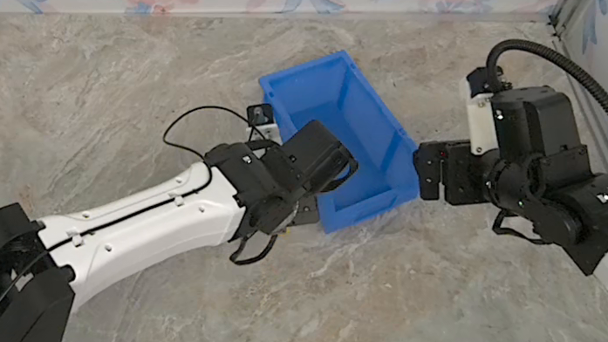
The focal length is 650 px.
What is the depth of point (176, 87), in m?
1.125
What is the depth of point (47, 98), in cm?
111.2
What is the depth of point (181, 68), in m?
1.153
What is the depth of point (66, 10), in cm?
124.7
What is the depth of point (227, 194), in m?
0.573
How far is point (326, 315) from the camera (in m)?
0.881
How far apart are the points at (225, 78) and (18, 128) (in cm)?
35.8
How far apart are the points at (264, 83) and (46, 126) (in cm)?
37.1
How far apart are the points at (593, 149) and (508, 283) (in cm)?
30.1
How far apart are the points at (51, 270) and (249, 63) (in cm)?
73.8
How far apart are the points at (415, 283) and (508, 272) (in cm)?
13.4
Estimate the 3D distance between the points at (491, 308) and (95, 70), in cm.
72.4
